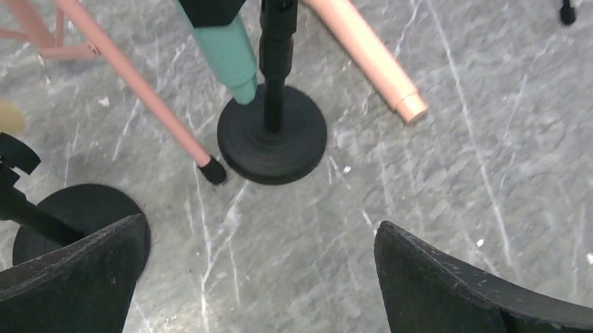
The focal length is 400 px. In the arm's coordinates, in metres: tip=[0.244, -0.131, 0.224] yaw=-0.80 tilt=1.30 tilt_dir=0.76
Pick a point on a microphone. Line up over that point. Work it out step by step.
Microphone: pixel (222, 40)
Where the gripper would land: (255, 300)
Error right in the picture ≈ -0.025 m
Error up in the picture ≈ 0.130 m
Picture right, in the arm's axes = (cos(yaw), sin(yaw)) = (cos(-0.80), sin(-0.80)) = (0.697, -0.717)
Picture up, in the arm's axes = (-sin(yaw), cos(yaw)) = (0.717, 0.697)
Move = error right × picture right + error up × picture up = -0.025 × (0.697, -0.717) + 0.130 × (0.717, 0.697) = (0.076, 0.109) m
New position = tip + move = (0.244, -0.131) + (0.076, 0.109) = (0.320, -0.022) m
Length of the move = √(0.076² + 0.109²) = 0.133 m
Lined up before moving (within 0.02 m)? 0.133 ≥ 0.02, so no
